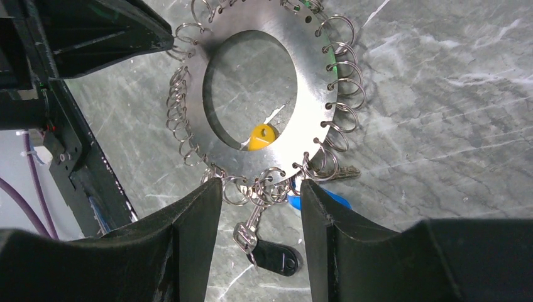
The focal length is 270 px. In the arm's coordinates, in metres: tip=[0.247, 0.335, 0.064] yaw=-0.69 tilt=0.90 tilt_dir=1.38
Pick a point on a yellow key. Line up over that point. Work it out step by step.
Yellow key: at (263, 138)
Where the gripper would land: (295, 171)
Gap right in the picture: about -0.029 m
Gap up in the picture: about 0.021 m
Picture right, in the arm's axes = (cos(yaw), sin(yaw)) = (cos(-0.69), sin(-0.69)) = (0.771, -0.637)
Picture up, in the arm's axes = (-sin(yaw), cos(yaw)) = (0.637, 0.771)
Move = gap right * picture right + gap up * picture up = -0.029 * (0.771, -0.637) + 0.021 * (0.637, 0.771) = (-0.009, 0.035) m
Goal = tip + move = (0.247, 0.335) + (-0.009, 0.035) = (0.238, 0.370) m
Distance to move = sqrt((-0.009)^2 + 0.035^2) = 0.036 m
Lined up already (within 0.02 m)? 0.036 >= 0.02, so no
